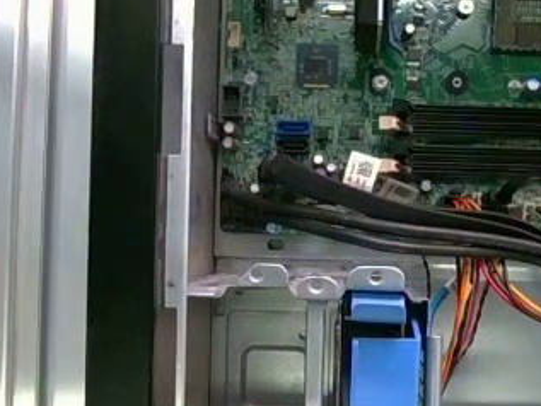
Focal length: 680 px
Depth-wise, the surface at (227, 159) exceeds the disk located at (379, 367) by 151 millimeters.
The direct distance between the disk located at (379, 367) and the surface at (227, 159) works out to 175 millimeters.
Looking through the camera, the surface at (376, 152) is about 338 millimeters away.
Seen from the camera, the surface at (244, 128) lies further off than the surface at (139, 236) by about 156 millimeters.
